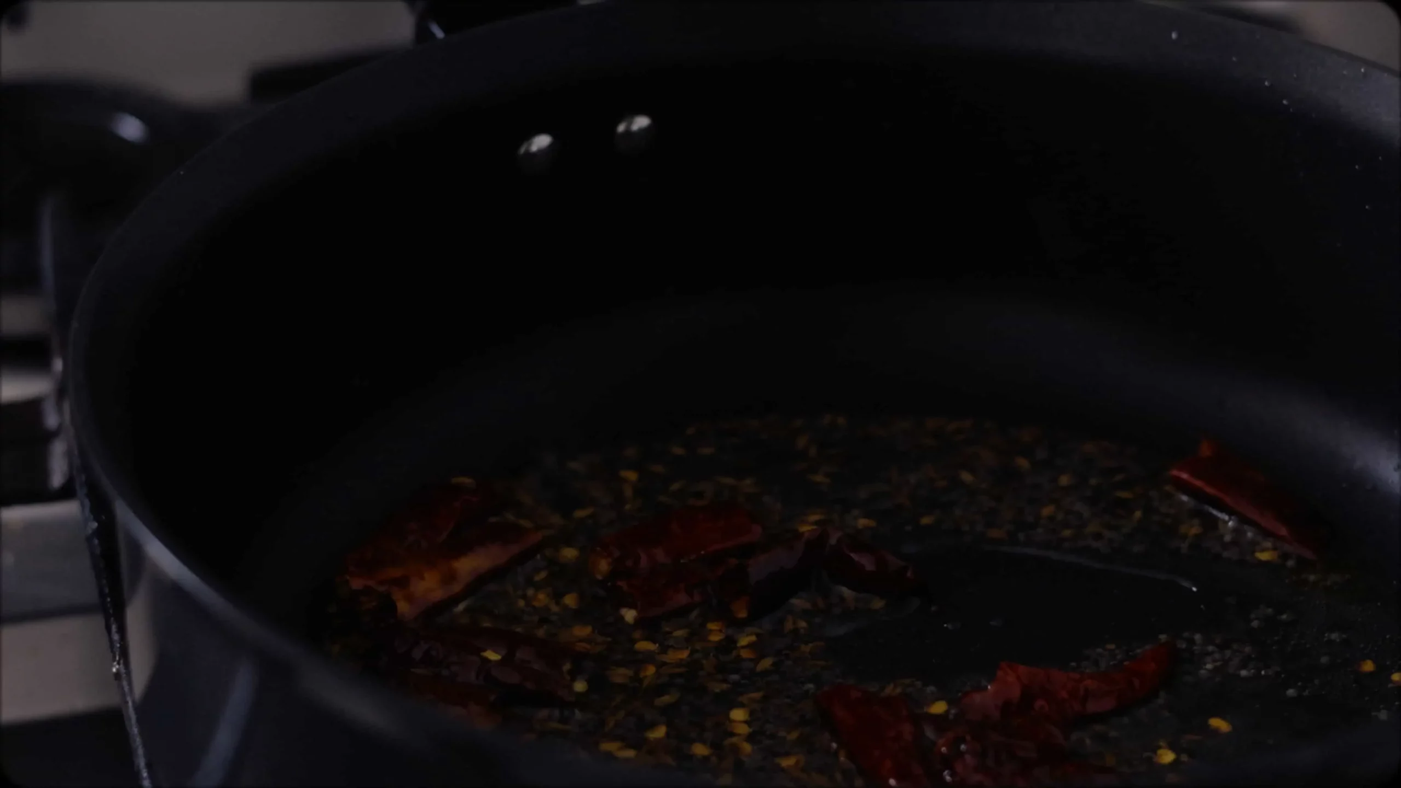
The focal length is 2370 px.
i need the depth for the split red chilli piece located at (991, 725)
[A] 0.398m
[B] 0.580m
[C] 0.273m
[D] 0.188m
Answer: [A]
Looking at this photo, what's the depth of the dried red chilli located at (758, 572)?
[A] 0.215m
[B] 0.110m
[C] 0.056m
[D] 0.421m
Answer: [D]
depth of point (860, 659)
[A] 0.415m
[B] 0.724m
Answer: [A]
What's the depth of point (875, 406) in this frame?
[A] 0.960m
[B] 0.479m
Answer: [B]
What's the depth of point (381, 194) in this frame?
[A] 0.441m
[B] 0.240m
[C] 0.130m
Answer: [A]
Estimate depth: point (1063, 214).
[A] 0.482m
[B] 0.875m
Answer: [A]
